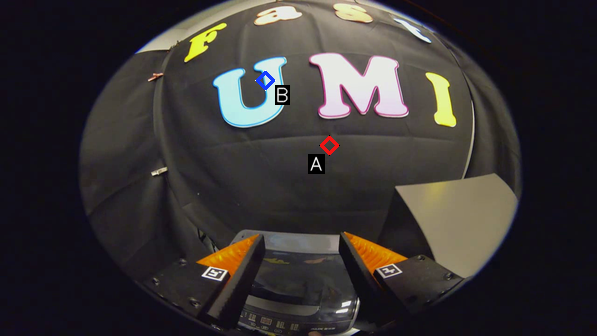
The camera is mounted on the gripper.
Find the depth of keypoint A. 538mm
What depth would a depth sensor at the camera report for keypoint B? 452mm
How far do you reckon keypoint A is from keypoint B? 375mm
